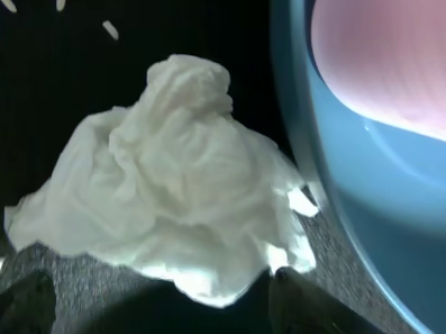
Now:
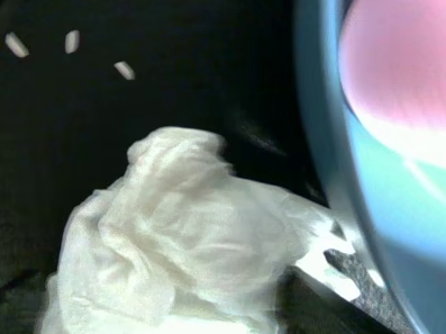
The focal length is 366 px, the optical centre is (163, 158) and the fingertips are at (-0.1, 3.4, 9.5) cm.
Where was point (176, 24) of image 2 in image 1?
out of view
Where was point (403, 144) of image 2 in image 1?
[361, 101]
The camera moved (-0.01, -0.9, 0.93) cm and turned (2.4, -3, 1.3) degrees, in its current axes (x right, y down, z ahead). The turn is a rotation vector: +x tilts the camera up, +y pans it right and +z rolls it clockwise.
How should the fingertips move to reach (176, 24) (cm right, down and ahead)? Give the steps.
Match in image 1: out of view, so can't triangulate
Depth ~ 10.1 cm
Right of the camera = (x - centre x) * depth / focal length = (176 - 163) * 10.1 / 366 = 0.4 cm
Down from the camera = (y - centre y) * depth / focal length = (24 - 158) * 10.1 / 366 = -3.7 cm
Offset = (right, down, depth) - fingertips = (0.4, -3.7, 10.1) - (-0.1, 3.4, 9.5) = (0.5, -7.1, 0.6) cm
If I closed now, would that point be between the fingertips? no
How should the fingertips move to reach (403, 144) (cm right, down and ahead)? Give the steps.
Match in image 1: (361, 101)
Lens distortion: small
Without the rotation = (361, 101) rotated by (-2.4, 3, -1.3) degrees = (384, 110)
Shift in y = 110 - 144 = -34 px
Pixels from centre = 110 - 158 = -48 px
Depth = (focal length * move down - pixels from centre * move ahead) / shift = (366 * (-0.9) - (-48) * 0.93) / (-34) = (-329.4 - (-44.64)) / (-34) = -284.76 / (-34) = 8.4 cm
Right of the camera = (x - centre x) * depth / focal length = (403 - 163) * 8.4 / 366 = 5.5 cm
Down from the camera = (y - centre y) * depth / focal length = (144 - 158) * 8.4 / 366 = -0.3 cm
Offset = (right, down, depth) - fingertips = (5.5, -0.3, 8.4) - (-0.1, 3.4, 9.5) = (5.6, -3.7, -1.1) cm
If I closed now, would that point be between the fingertips? no
